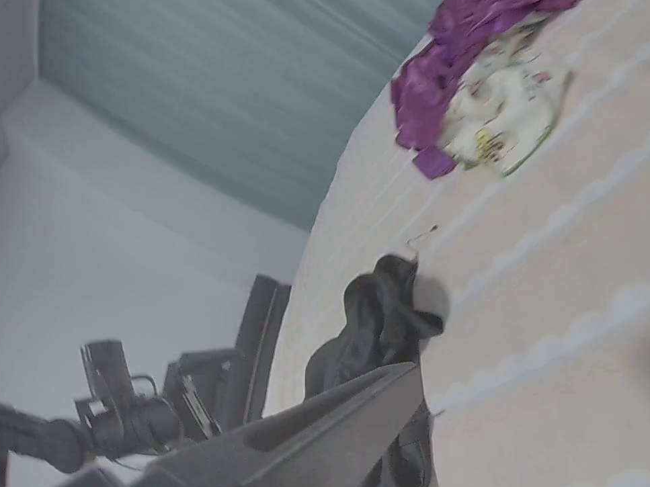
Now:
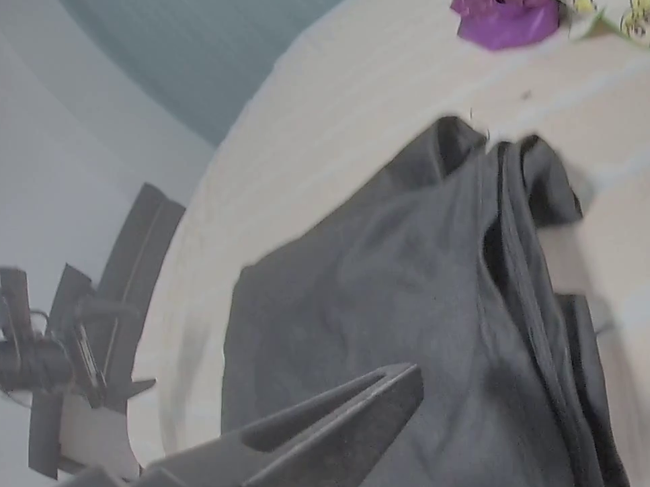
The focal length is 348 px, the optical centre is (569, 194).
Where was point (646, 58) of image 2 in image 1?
[496, 185]
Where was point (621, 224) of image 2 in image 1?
[455, 339]
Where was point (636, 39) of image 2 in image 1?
[493, 166]
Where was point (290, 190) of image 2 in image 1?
[340, 295]
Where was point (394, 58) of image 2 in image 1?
[390, 177]
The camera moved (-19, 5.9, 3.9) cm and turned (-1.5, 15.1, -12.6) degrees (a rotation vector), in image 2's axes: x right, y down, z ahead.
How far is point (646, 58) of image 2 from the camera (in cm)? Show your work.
In image 1: (496, 185)
Lens distortion: too large to triangulate
Depth ≈ 23.2 cm
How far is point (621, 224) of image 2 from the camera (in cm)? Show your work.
In image 1: (455, 339)
Lens distortion: too large to triangulate
Depth ≈ 17.0 cm
